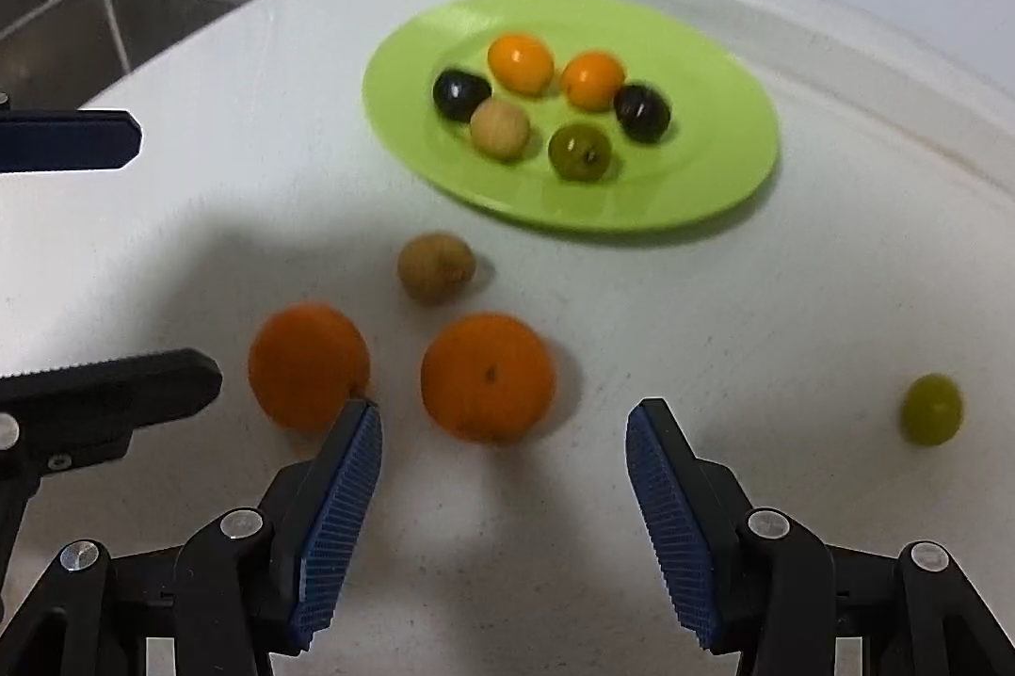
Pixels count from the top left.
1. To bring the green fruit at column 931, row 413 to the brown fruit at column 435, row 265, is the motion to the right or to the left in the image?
left
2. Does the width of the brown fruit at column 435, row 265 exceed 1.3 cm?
yes
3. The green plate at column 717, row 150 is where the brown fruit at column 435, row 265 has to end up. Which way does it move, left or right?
right
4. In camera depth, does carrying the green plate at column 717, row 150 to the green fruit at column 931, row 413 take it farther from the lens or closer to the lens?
closer
